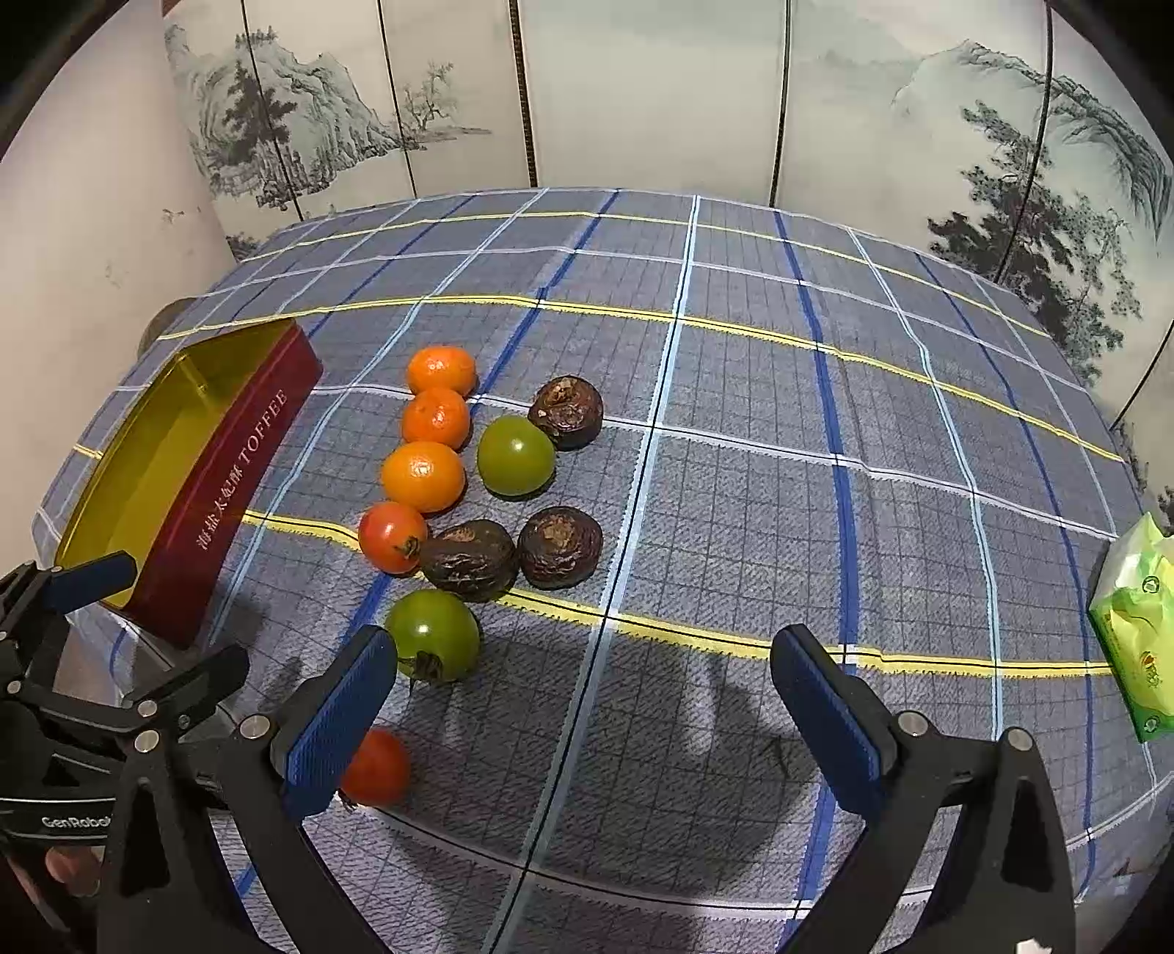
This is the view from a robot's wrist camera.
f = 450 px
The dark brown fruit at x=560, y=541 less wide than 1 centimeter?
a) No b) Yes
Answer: a) No
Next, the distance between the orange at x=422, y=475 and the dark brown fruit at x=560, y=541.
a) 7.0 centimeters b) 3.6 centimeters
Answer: a) 7.0 centimeters
